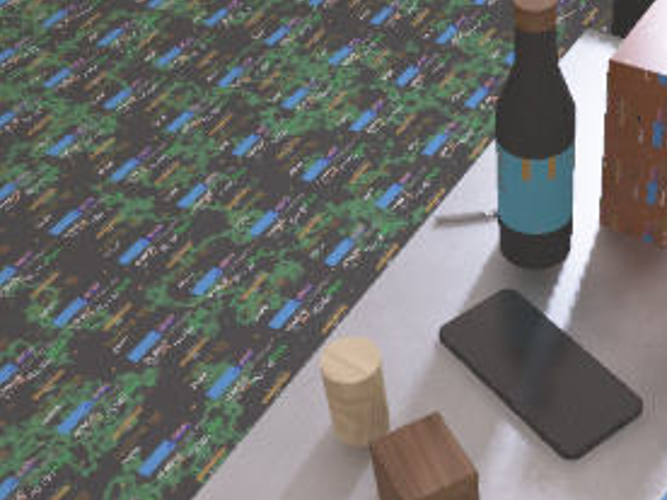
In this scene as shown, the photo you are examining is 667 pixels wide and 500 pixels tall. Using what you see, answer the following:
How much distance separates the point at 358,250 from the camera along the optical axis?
1.93m

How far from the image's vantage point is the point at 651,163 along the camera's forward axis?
2.811ft

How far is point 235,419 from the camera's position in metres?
1.70

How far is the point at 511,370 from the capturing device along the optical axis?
82.4cm

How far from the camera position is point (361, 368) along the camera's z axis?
2.502ft

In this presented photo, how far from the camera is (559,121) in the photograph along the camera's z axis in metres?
0.81

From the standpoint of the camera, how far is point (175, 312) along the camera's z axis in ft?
6.16
